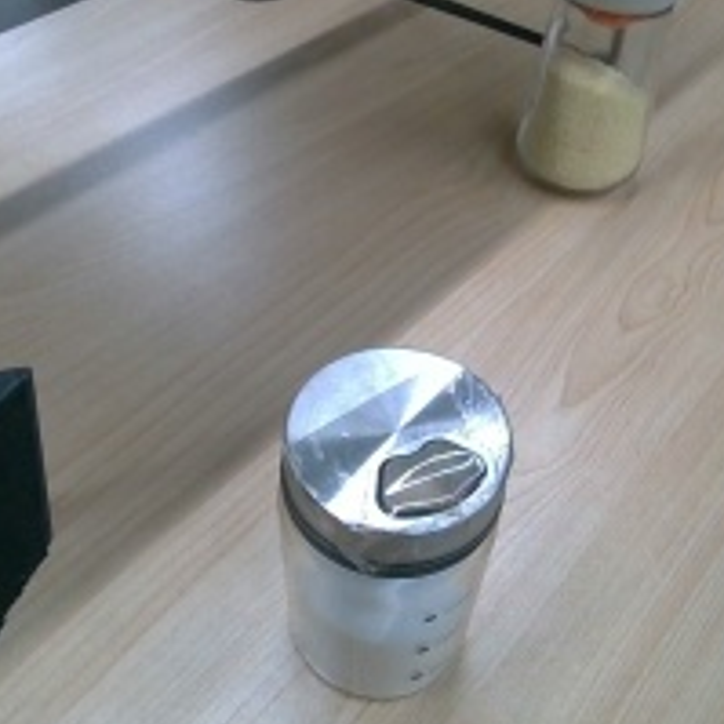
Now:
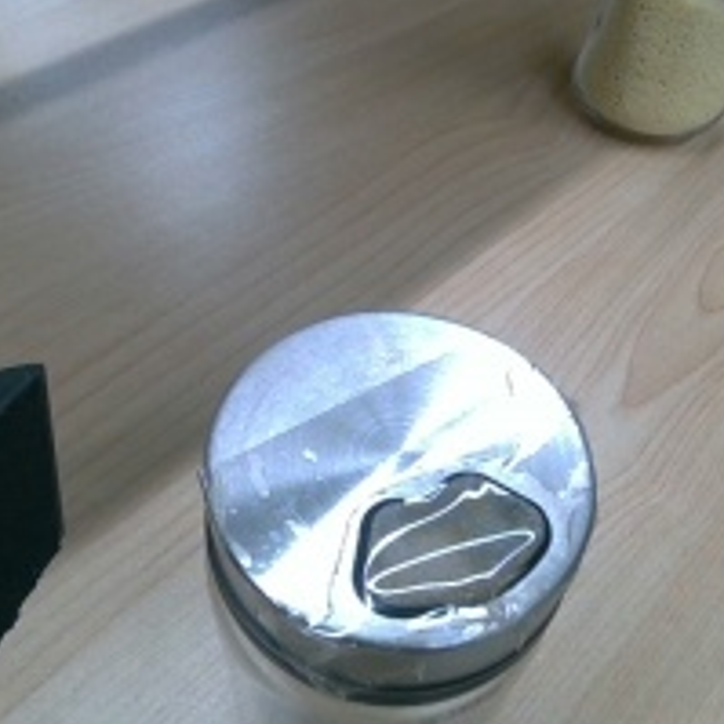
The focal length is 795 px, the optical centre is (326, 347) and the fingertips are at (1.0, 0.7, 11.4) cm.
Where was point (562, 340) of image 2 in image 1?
[515, 358]
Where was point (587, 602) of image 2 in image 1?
[539, 547]
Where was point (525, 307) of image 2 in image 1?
[485, 335]
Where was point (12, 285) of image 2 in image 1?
[83, 340]
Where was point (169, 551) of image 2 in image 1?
[230, 531]
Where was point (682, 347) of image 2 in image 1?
[607, 358]
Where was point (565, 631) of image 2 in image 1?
[522, 568]
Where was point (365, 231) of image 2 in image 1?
[357, 281]
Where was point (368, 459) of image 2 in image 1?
[380, 434]
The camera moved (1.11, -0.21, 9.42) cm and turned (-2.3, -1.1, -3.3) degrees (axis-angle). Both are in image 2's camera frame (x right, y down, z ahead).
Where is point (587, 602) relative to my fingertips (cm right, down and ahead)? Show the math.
In image 1: (539, 547)
Lens distortion: small
Without the rotation = (539, 547) rotated by (2.3, 1.1, 3.3) degrees = (542, 527)
Parallax in y = 527 − 602 = -75 px
Pixels from centre = 527 − 347 = 180 px
Depth = (focal length × move down − pixels from centre × move ahead) / parallax = (795 × (-0.21) − 180 × 9.42) / (-75) = (-166.95 − 1695.6) / (-75) = -1862.55 / (-75) = 24.8 cm
Right of the camera = (x − centre x) × depth / focal length = (587 − 326) × 24.8 / 795 = 8.1 cm
Down from the camera = (y − centre y) × depth / focal length = (602 − 347) × 24.8 / 795 = 8.0 cm
From the fingertips = (right, down, depth) − fingertips = (8.1, 8.0, 24.8) − (1.0, 0.7, 11.4) = (7.1, 7.3, 13.4) cm
Between the fingers? no
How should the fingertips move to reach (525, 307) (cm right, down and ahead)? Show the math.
In image 1: (485, 335)
Lens distortion: small
Without the rotation = (485, 335) rotated by (2.3, 1.1, 3.3) degrees = (502, 313)
Parallax in x = 502 − 525 = -23 px
Pixels from centre = 502 − 326 = 176 px
Depth = (focal length × move right − pixels from centre × move ahead) / parallax = (795 × 1.11 − 176 × 9.42) / (-23) = (882.45 − 1657.92) / (-23) = -775.47 / (-23) = 33.7 cm
Right of the camera = (x − centre x) × depth / focal length = (525 − 326) × 33.7 / 795 = 8.4 cm
Down from the camera = (y − centre y) × depth / focal length = (307 − 347) × 33.7 / 795 = -1.7 cm
From the fingertips = (right, down, depth) − fingertips = (8.4, -1.7, 33.7) − (1.0, 0.7, 11.4) = (7.4, -2.4, 22.3) cm
Between the fingers? no
